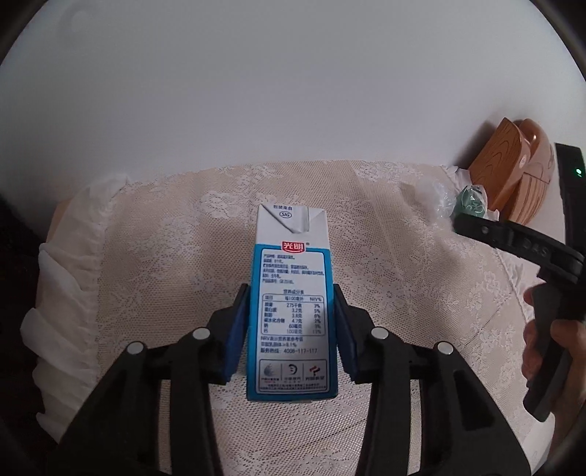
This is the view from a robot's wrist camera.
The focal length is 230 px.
(1) Find a blue-and-white milk carton. Give the pixel, then the depth in inches.
Solution: 289,234, 4.9 in
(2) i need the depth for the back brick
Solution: No back brick in view, so I can't say.
